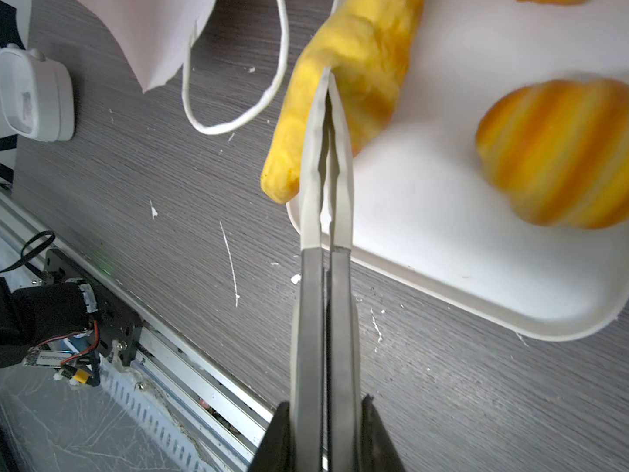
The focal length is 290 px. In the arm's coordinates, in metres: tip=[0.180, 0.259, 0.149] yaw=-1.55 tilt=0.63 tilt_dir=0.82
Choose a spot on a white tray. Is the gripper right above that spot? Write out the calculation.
White tray: at (469, 256)
Spot straight below the gripper: (407, 315)
Error right in the picture ≈ 0.040 m
Error up in the picture ≈ 0.042 m
Picture right, in the arm's axes = (cos(yaw), sin(yaw)) = (cos(-1.55), sin(-1.55)) = (0.021, -1.000)
Picture up, in the arm's axes = (-sin(yaw), cos(yaw)) = (1.000, 0.021)
Move = error right × picture right + error up × picture up = 0.040 × (0.021, -1.000) + 0.042 × (1.000, 0.021) = (0.043, -0.039) m
Target = tip + move = (0.180, 0.259) + (0.043, -0.039) = (0.223, 0.220) m
Distance to move = √(0.043² + (-0.039)²) = 0.058 m
Lined up (within 0.02 m)? 0.058 ≥ 0.02, so no
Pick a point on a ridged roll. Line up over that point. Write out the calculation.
Ridged roll: at (583, 152)
Spot straight below the gripper: (407, 315)
Error right in the picture ≈ 0.085 m
Error up in the picture ≈ 0.089 m
Picture right, in the arm's axes = (cos(yaw), sin(yaw)) = (cos(-1.55), sin(-1.55)) = (0.021, -1.000)
Picture up, in the arm's axes = (-sin(yaw), cos(yaw)) = (1.000, 0.021)
Move = error right × picture right + error up × picture up = 0.085 × (0.021, -1.000) + 0.089 × (1.000, 0.021) = (0.091, -0.083) m
Target = tip + move = (0.180, 0.259) + (0.091, -0.083) = (0.271, 0.176) m
Distance to move = √(0.091² + (-0.083)²) = 0.123 m
Lined up already (within 0.02 m)? 0.123 ≥ 0.02, so no
